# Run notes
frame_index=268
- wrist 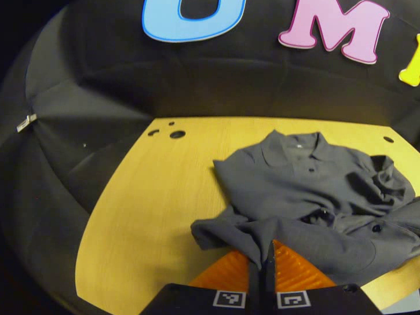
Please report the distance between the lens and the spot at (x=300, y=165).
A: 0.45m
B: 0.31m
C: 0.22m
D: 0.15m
A
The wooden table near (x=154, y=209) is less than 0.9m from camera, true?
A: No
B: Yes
B
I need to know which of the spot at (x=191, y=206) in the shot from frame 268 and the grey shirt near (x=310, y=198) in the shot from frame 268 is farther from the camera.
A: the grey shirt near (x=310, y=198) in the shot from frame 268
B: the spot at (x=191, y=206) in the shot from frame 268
B
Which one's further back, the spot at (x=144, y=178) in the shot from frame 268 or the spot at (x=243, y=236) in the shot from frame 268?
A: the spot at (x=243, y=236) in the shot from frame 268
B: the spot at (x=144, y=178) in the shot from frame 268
B
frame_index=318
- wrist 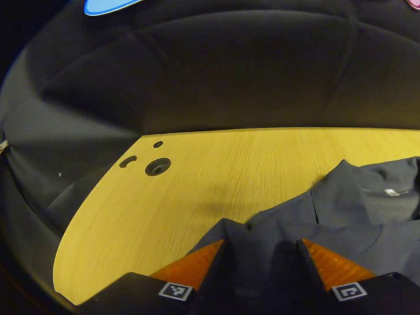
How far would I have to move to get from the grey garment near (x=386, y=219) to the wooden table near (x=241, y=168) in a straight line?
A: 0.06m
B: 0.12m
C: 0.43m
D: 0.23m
D
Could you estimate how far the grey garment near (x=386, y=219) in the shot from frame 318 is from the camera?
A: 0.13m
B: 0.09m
A
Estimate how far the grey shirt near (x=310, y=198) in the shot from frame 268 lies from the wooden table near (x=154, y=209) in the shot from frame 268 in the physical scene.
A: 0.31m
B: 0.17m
A
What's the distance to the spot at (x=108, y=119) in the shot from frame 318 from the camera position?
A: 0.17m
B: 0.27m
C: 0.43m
C
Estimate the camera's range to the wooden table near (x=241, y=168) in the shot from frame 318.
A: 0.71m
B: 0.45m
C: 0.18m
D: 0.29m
D
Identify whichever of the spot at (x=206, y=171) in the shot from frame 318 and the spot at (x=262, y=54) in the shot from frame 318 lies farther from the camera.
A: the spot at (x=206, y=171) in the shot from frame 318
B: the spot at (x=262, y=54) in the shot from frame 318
A
